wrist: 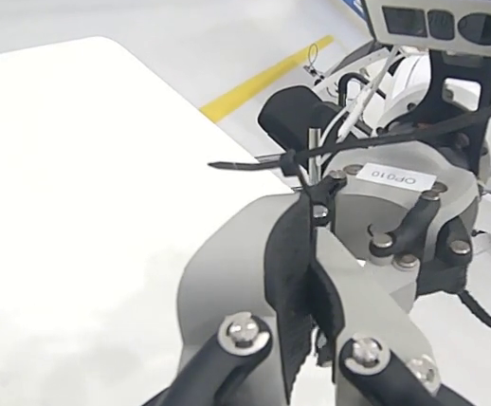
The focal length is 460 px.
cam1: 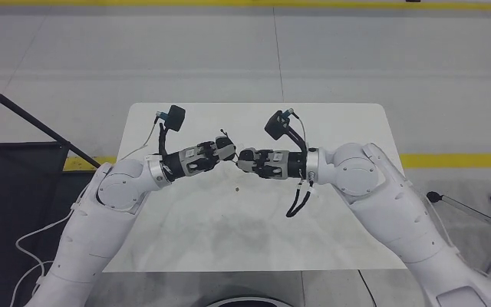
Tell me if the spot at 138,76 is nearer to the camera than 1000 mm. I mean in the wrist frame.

yes

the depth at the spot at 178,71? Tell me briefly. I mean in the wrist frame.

Close to 2298 mm.

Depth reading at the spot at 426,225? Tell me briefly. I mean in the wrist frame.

The depth is 173 mm.

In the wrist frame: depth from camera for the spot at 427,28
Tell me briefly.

Roughly 166 mm.

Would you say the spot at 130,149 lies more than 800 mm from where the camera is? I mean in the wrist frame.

no

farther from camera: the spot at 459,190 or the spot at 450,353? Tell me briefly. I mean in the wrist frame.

The spot at 450,353 is farther.

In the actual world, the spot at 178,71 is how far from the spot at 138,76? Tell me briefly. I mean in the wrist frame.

It comes to 1663 mm.

